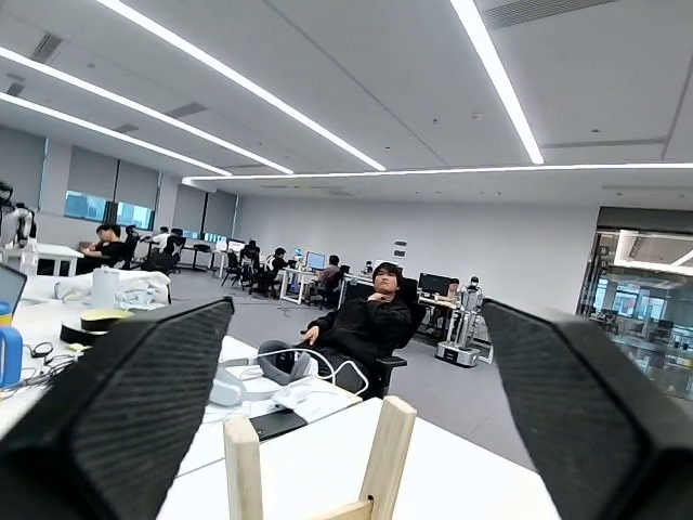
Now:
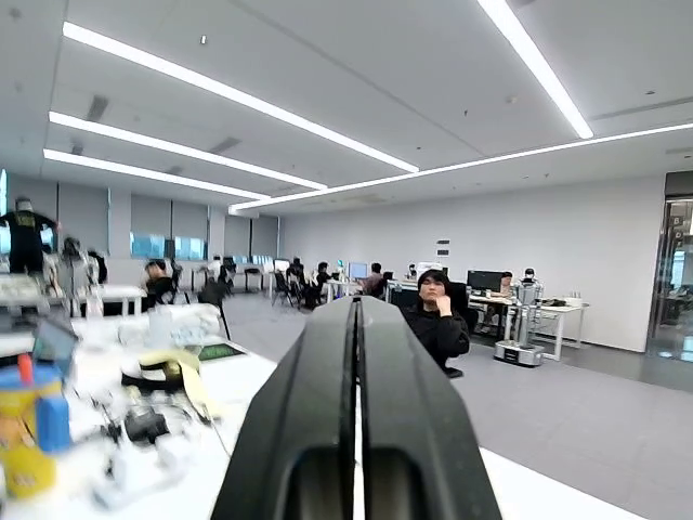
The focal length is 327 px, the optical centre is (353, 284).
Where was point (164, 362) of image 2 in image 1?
[108, 318]
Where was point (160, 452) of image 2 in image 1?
hidden
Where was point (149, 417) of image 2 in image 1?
hidden
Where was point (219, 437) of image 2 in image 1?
hidden
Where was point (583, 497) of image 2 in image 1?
[498, 460]
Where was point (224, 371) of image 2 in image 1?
hidden
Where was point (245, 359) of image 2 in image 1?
hidden
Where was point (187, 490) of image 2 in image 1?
hidden
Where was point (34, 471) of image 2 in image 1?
out of view
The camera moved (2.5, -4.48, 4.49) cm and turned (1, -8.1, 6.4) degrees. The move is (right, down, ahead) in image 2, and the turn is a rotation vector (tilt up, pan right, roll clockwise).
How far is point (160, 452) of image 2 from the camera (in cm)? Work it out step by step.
Match in image 1: hidden, so can't triangulate
Depth by eye ≈ 58.1 cm
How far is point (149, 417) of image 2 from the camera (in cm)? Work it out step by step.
Match in image 1: hidden, so can't triangulate
Depth by eye ≈ 64.5 cm
